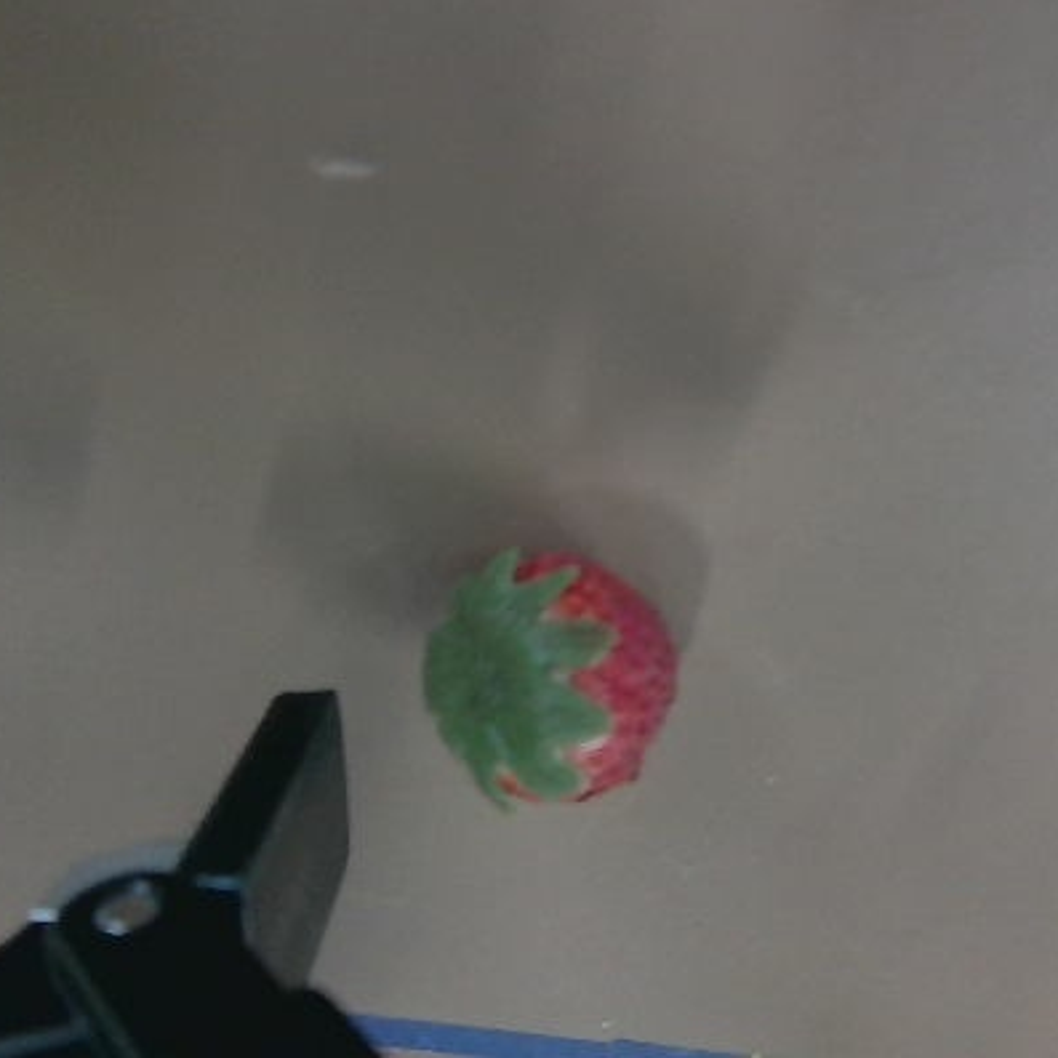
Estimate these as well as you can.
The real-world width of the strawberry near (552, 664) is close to 3.1 centimeters.
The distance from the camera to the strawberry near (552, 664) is 14.9 centimeters.
